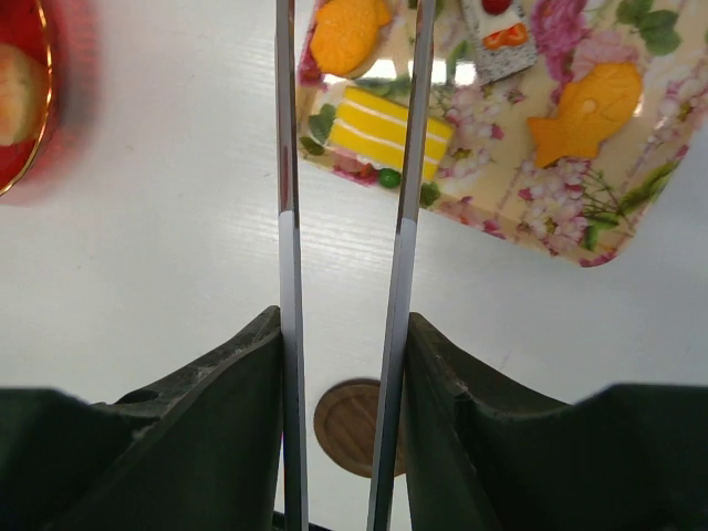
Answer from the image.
distance between the spot at pixel (628,188) and the yellow layered slice at (360,122):
15.7 cm.
Euclidean distance the spot at pixel (535,138) to the spot at pixel (501,206):
4.4 cm.
the yellow layered slice at (360,122) range from camera:
24.2 cm.
lens-to-spot at pixel (628,188) distance:
24.5 cm.
the spot at pixel (501,206) observed depth:
26.4 cm.
farther from camera (the spot at pixel (654,162) vs the spot at pixel (243,85)):
The spot at pixel (243,85).
